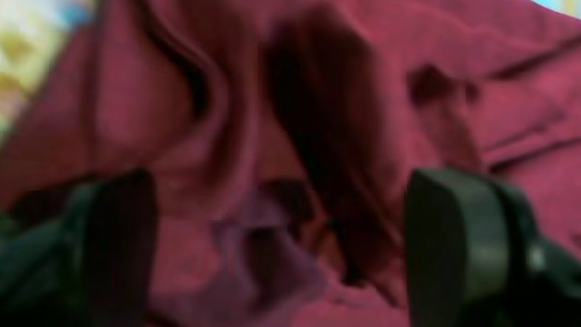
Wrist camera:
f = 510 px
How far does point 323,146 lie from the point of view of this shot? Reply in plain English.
The depth is 154 millimeters.
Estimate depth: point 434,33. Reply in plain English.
182 millimeters.
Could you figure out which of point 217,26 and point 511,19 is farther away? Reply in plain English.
That would be point 511,19.
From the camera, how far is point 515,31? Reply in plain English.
205 millimeters, roughly.
